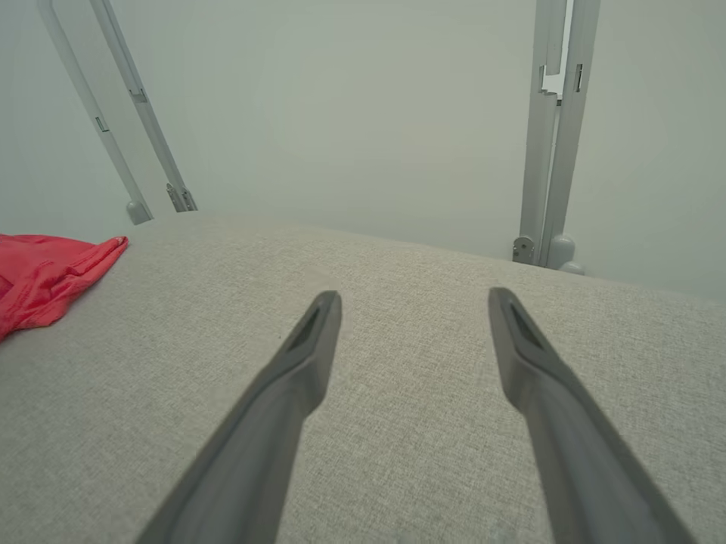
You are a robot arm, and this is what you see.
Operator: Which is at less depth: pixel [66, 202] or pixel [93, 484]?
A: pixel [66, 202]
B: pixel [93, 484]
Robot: B
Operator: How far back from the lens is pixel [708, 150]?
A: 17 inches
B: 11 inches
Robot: A
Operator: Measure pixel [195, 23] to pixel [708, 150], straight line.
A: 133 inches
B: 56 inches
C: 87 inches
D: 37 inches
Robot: D
